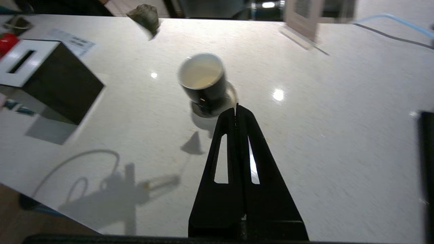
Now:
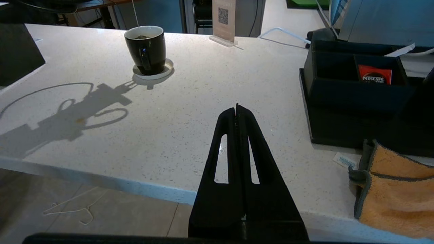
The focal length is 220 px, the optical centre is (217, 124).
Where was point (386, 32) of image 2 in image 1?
out of view
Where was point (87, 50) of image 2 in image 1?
[140, 62]
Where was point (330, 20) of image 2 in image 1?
out of view
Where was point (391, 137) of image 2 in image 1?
out of view
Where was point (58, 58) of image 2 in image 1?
[115, 78]
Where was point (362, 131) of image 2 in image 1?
out of view
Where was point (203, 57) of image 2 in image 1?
[272, 73]
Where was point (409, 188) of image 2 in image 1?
out of view
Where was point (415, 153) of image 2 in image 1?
out of view
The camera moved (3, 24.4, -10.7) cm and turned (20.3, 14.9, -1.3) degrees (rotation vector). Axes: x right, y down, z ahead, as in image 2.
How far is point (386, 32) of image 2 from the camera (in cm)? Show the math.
Match in image 1: out of view, so can't triangulate
Depth ≈ 58.3 cm
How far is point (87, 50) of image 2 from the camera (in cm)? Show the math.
Match in image 1: (140, 62)
Lens distortion: small
With the camera's turn undone = (140, 62) rotated by (-20.3, -14.9, 1.3) degrees = (73, 137)
Disparity in y = 137 - 50 = 87 px
Pixels from centre = 137 - 124 = 13 px
Depth = (focal length × move down - pixels from centre × move ahead) / disparity = (220 × 24.4 - 13 × (-10.7)) / 87 = (5368 - (-139.1)) / 87 = 5507.1 / 87 = 63.3 cm
